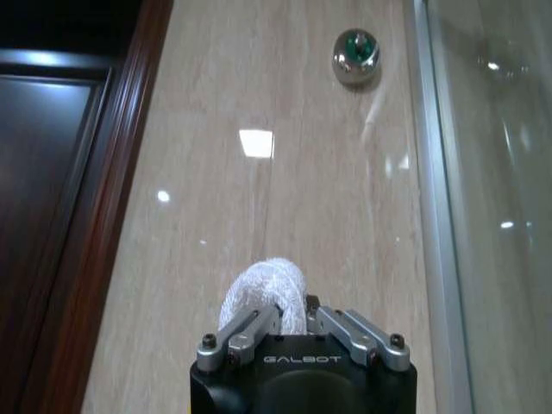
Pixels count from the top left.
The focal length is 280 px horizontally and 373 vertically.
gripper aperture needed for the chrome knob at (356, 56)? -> Around 8.4 cm, I'd say.
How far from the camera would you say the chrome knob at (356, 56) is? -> Looks like 50.8 cm.
